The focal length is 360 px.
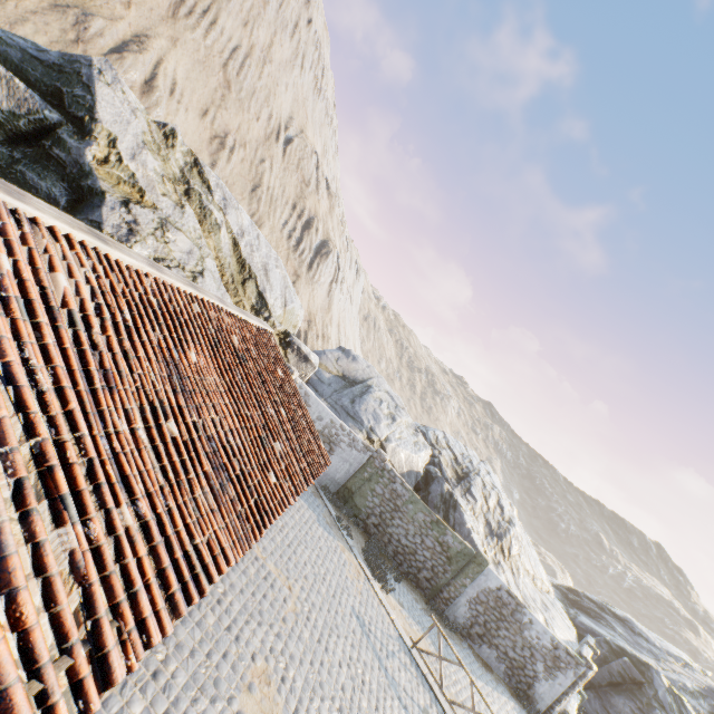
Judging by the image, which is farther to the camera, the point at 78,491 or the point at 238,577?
the point at 238,577

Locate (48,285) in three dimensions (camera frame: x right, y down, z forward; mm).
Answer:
(-2970, -693, 3438)

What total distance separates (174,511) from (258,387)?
13.1 feet

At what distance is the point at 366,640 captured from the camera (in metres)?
10.4

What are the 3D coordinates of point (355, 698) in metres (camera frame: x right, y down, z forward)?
(-0.04, 7.95, 8.30)

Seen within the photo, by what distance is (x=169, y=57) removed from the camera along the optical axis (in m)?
30.7

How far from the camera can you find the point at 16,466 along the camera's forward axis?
246 cm

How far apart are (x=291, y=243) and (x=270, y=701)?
129 feet

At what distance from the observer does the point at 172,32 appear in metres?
32.0

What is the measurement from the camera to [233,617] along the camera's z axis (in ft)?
24.7

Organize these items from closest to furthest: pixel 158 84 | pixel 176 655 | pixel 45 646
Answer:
pixel 45 646 < pixel 176 655 < pixel 158 84

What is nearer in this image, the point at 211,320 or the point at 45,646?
the point at 45,646

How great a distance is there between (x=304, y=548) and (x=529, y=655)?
39.3ft

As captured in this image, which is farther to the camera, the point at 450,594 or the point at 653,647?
the point at 653,647

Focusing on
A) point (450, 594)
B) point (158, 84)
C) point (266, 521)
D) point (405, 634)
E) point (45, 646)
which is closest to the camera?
point (45, 646)

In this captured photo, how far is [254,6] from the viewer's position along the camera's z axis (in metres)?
43.6

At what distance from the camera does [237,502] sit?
472 cm

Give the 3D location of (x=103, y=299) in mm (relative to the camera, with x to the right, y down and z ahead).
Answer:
(-2963, -671, 4168)

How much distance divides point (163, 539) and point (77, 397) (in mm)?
1519

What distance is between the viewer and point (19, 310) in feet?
9.93

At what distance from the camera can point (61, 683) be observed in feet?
7.18

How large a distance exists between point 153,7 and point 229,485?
43.9 metres

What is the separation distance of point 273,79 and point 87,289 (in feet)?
182
